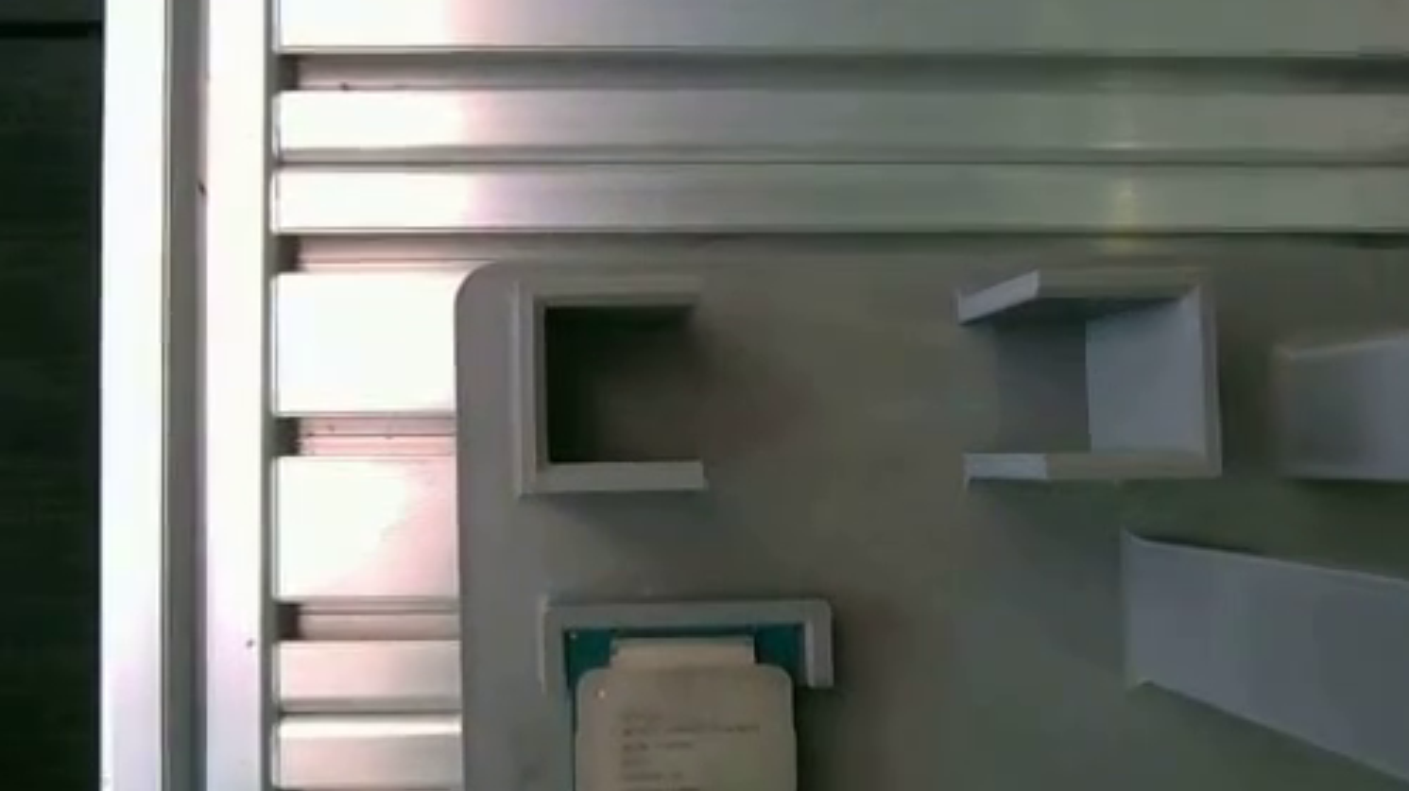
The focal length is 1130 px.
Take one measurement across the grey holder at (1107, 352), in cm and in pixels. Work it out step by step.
Actual span ≈ 3.8 cm
Edge pixels: (1086, 270), (1093, 480)
Span in the image = √((1093 - 1086)² + (480 - 270)²) = 210 px
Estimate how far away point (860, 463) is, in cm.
23.9
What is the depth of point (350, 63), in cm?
24.9
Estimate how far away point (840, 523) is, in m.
0.24
